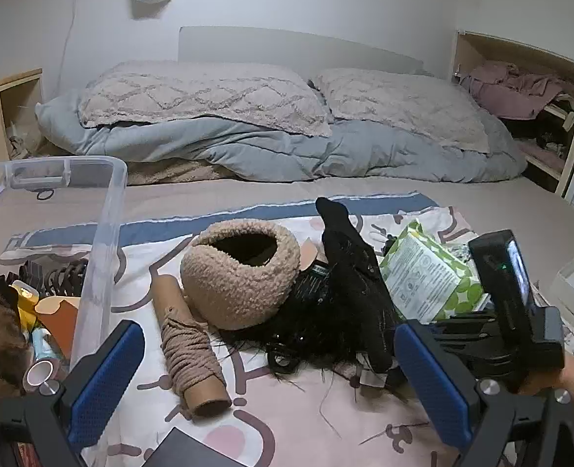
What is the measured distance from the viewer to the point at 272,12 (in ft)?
3.089

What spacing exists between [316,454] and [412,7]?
1654 millimetres

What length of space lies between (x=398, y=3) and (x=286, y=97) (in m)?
0.932

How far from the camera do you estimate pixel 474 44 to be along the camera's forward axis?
1.212m

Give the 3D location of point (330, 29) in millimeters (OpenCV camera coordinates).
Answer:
(199, -856, 1047)

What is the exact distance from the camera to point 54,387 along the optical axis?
2.33 inches

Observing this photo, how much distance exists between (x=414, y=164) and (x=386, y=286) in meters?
0.627

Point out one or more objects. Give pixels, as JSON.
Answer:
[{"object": "clear bin", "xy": [98, 244]}]

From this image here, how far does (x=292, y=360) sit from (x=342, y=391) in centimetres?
6.8

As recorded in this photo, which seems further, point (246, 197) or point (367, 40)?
point (367, 40)

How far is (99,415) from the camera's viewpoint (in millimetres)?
66

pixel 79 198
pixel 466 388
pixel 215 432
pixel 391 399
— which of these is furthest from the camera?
pixel 79 198

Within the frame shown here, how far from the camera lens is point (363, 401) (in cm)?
28.9

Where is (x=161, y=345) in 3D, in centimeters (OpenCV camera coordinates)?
(-15.3, 13.9, 32.8)

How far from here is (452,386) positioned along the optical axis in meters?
0.071

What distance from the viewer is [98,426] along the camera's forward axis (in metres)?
0.065

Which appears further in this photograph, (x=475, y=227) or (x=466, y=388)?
(x=475, y=227)

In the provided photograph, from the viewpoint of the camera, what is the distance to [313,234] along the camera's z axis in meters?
0.517
